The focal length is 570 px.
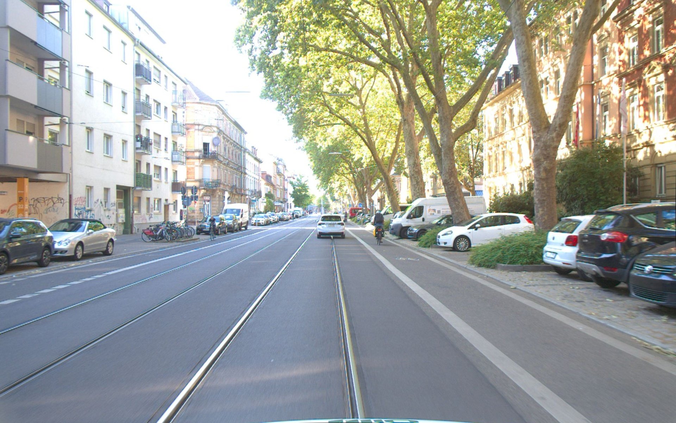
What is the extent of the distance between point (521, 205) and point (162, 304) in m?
38.2

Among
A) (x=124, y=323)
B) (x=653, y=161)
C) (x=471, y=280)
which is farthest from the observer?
(x=653, y=161)

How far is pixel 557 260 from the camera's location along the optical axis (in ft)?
43.6

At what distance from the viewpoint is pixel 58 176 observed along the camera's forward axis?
31.6m

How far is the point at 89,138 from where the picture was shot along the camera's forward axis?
3577 cm

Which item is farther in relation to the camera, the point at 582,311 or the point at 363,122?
the point at 363,122

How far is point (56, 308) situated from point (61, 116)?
2254 centimetres

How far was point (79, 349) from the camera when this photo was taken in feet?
21.3

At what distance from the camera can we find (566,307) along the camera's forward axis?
32.5 ft

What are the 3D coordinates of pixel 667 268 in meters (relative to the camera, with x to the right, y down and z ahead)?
(4.89, 0.87, 8.59)

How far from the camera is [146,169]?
47481mm

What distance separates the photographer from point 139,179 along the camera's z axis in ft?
143

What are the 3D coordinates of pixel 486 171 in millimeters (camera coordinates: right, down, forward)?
(15503, -3764, 61611)

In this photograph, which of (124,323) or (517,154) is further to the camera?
(517,154)

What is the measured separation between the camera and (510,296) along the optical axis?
36.0ft

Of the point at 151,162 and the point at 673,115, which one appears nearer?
the point at 673,115

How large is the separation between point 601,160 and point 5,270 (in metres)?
26.1

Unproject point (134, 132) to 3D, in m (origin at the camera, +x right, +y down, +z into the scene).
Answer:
(-15.94, -5.49, 43.40)

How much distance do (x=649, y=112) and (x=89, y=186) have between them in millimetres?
32397

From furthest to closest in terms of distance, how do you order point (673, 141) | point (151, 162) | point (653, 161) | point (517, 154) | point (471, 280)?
point (517, 154) → point (151, 162) → point (653, 161) → point (673, 141) → point (471, 280)

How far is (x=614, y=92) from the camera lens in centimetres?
3410

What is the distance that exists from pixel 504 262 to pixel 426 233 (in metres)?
11.4

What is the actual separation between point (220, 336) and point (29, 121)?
26520 millimetres
